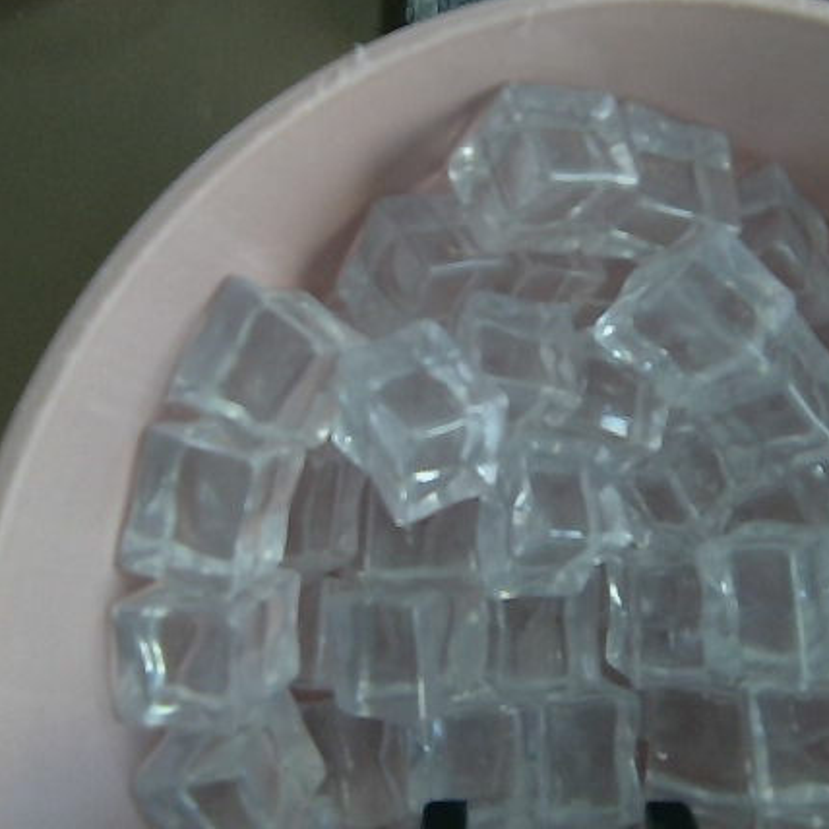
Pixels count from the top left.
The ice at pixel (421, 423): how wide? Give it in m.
0.026 m, roughly.
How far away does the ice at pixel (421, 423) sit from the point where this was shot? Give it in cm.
It's roughly 15.4 cm from the lens.
